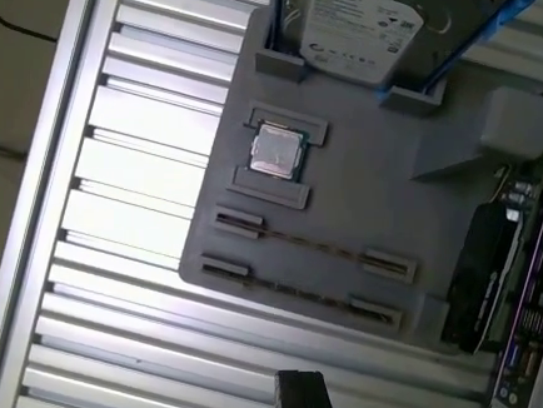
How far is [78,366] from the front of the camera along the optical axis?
35.6cm

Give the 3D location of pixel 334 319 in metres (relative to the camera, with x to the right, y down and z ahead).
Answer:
(0.046, 0.084, 0.354)

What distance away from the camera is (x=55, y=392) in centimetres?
35.5

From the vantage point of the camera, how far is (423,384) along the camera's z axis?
0.36 meters

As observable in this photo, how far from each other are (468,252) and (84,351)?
28.0 centimetres

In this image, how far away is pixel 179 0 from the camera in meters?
0.37

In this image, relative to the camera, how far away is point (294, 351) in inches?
14.13

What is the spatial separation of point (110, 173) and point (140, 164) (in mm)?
23

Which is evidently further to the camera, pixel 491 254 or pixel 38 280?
pixel 38 280

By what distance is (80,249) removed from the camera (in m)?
0.36

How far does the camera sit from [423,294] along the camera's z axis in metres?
0.35

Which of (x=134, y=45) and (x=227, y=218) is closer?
(x=227, y=218)

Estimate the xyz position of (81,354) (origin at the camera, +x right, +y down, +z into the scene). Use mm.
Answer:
(-140, 111, 356)

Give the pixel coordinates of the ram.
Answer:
(302, 243)

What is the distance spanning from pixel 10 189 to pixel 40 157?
79.9 centimetres

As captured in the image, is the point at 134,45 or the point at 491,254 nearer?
the point at 491,254

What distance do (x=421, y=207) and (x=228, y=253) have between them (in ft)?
0.47

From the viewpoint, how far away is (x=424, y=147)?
35.1 centimetres
